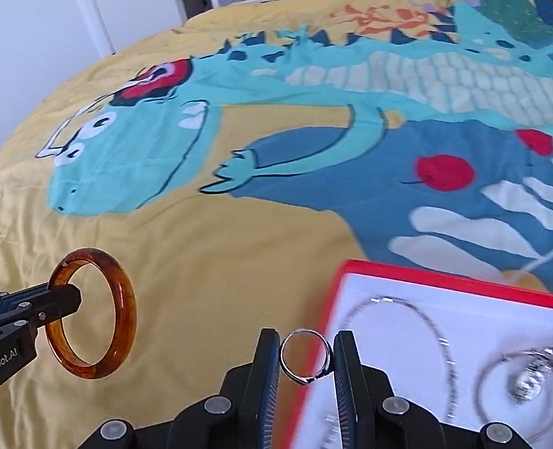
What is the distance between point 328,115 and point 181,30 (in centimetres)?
76.9

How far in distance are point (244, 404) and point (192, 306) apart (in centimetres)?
21.2

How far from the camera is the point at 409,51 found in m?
0.51

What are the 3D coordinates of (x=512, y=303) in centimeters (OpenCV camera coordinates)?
(16.5, 5.3, 19.3)

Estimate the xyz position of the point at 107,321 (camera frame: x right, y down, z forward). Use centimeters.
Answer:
(-16.3, 8.8, 28.8)

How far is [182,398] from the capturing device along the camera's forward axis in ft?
0.74

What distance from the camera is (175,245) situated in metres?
0.33

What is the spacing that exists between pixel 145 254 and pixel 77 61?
223.6 cm

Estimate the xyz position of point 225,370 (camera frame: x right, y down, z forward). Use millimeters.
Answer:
(-40, 106, 234)

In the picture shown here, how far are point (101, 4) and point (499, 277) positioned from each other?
245.2 centimetres

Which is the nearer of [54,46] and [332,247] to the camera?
[332,247]

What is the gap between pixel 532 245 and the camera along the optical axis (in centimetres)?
23.1

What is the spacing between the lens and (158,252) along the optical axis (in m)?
0.33

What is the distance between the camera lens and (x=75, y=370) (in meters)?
0.17

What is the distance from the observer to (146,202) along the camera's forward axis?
1.231 feet

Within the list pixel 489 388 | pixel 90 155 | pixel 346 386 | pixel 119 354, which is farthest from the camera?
pixel 90 155

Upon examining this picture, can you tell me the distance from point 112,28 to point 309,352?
2.37 meters

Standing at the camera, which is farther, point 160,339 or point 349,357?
point 160,339

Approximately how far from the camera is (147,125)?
0.51 metres

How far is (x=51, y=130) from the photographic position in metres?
0.66

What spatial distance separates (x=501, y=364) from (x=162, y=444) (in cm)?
22.7

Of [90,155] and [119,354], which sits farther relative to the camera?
[90,155]

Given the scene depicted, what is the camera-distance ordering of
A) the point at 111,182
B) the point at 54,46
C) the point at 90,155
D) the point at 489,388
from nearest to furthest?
the point at 489,388
the point at 111,182
the point at 90,155
the point at 54,46
